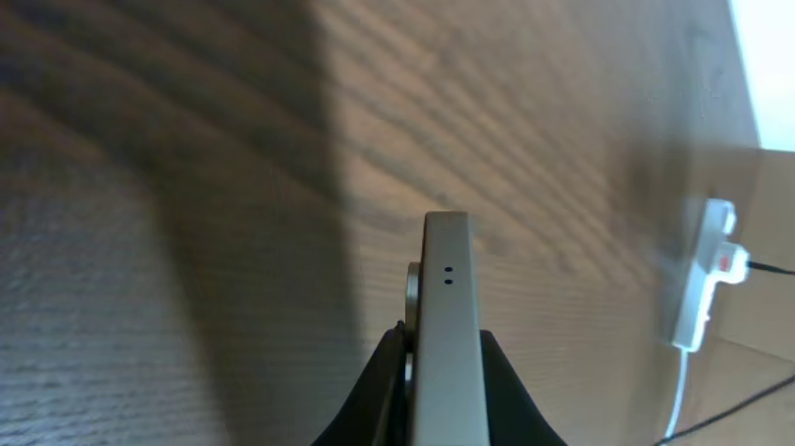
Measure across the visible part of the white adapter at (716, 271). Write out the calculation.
Physical size ≈ 19.2 cm
Edges: (694, 350), (734, 212)
Size in the image = √((734 - 694)² + (350 - 212)²) = 144 px
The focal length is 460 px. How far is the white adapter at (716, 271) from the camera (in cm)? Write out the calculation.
Depth = focal length × physical size / size in the image = 460 × 19.2 / 144 = 61.3 cm
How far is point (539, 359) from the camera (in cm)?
29.8
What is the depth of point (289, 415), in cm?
15.4
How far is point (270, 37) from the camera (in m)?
0.127
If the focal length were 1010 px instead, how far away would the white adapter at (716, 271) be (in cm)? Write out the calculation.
Depth = focal length × physical size / size in the image = 1010 × 19.2 / 144 = 134.7 cm
